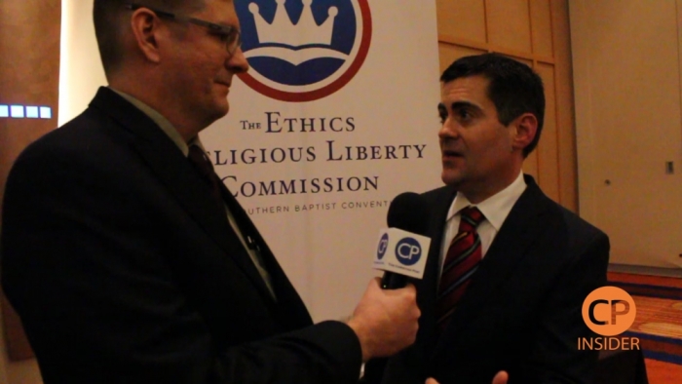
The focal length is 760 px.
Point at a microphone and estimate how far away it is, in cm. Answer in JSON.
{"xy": [403, 241], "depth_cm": 106.3}
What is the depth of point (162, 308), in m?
0.85
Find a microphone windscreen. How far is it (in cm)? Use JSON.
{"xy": [409, 213], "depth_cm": 120.0}
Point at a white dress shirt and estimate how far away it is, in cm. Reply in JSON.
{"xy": [490, 213], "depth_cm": 140.7}
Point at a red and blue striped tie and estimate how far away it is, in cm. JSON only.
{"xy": [459, 265], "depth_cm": 135.7}
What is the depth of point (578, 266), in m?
1.27
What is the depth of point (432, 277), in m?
1.38
